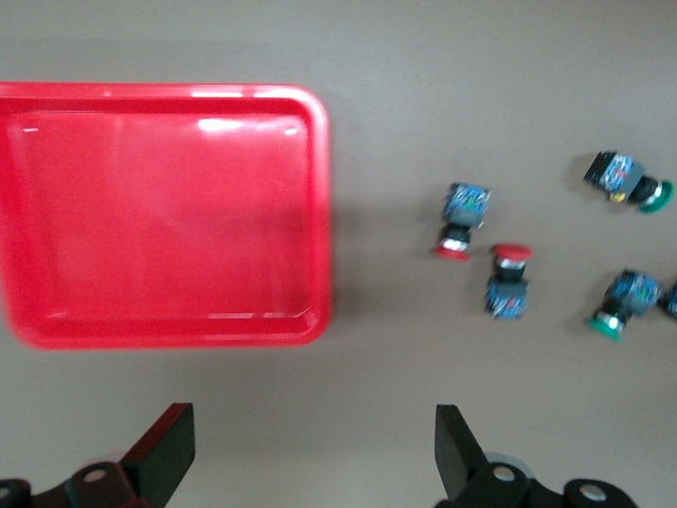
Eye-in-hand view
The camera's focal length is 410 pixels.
What distance along the pointing axis separates the jaws from the red tray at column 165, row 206, in mm? No need to be exact.
271 millimeters
Distance and direction, both horizontal and vertical, from the gripper's aim to the red tray, in mm? No need to be exact.
Left: 174 millimeters; up: 93 millimeters
